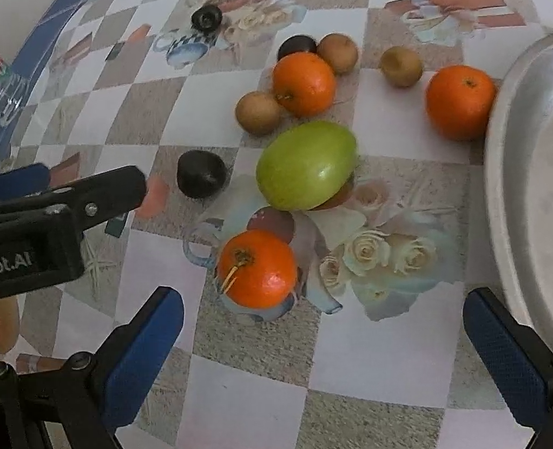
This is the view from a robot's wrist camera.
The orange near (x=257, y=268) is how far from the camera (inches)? Approximately 5.5 inches
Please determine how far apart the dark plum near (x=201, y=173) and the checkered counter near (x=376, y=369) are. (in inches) Approximately 5.4 inches
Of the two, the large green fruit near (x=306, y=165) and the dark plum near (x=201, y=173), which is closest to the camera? The large green fruit
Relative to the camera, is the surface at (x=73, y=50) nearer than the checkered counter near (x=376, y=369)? Nope
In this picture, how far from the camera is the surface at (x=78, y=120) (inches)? Approximately 10.9 inches
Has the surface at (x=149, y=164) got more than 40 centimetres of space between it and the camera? Nope
